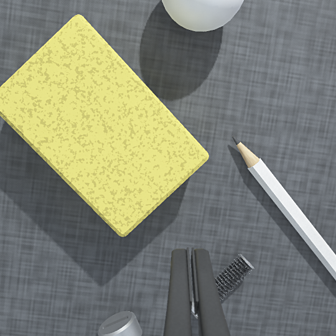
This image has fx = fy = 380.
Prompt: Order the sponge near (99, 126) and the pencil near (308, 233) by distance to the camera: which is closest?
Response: The sponge

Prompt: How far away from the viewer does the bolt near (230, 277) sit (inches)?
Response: ~8.4 inches

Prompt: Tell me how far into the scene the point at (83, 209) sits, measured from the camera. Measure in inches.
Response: ~8.5 inches

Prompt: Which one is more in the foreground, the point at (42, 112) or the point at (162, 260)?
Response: The point at (42, 112)

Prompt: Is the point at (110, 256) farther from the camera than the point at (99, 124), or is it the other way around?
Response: The point at (110, 256)

